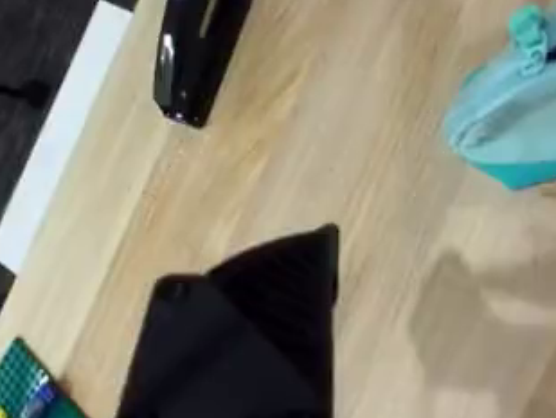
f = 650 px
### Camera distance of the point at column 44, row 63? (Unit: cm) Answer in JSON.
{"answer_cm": 188.8}

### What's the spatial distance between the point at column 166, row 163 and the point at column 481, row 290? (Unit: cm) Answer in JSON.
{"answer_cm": 26.3}

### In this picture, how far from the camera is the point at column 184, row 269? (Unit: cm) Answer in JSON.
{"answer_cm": 49.7}

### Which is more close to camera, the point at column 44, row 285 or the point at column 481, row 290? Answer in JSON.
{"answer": "point at column 481, row 290"}

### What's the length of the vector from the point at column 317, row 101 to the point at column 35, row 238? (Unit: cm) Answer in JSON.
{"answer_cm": 28.1}

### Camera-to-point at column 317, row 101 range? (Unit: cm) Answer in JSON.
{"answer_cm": 46.1}

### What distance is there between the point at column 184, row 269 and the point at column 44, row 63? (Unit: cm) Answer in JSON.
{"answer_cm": 156.9}

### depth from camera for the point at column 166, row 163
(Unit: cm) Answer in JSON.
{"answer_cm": 52.1}

